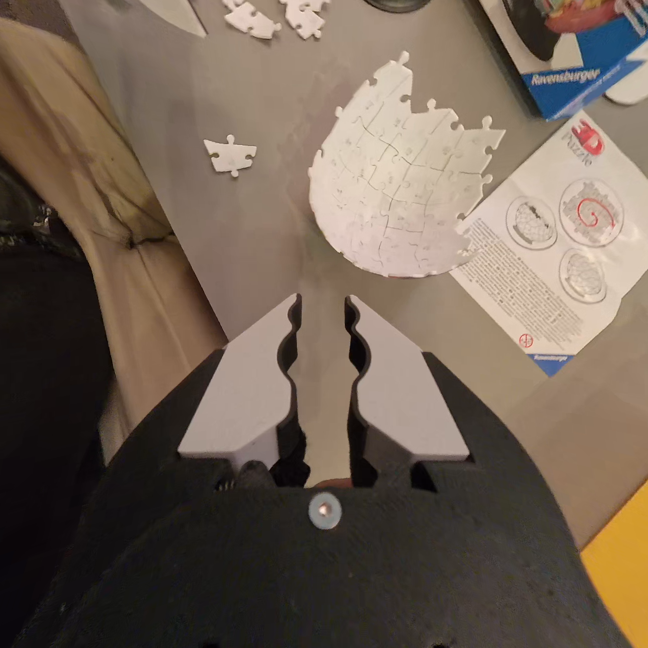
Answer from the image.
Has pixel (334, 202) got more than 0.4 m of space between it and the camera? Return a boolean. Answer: false
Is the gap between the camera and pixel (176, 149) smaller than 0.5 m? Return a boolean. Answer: true
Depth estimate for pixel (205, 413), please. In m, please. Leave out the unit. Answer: 0.072
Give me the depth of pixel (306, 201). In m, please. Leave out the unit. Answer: 0.226
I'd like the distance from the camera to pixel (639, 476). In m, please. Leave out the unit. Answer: 0.231
